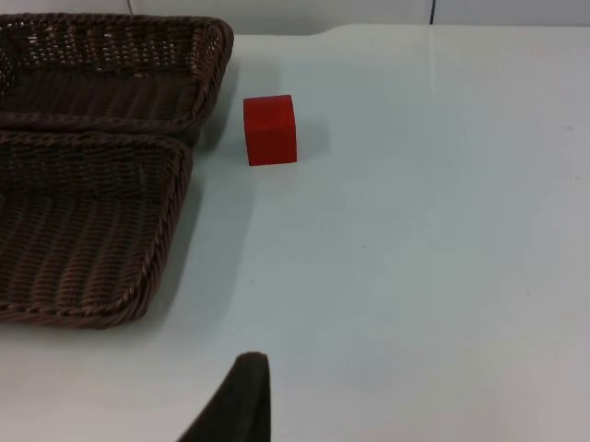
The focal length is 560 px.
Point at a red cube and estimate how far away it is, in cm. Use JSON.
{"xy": [270, 130], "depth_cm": 54.0}
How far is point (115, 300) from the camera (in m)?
0.401
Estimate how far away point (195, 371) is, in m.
0.429
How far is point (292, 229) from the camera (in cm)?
51.6
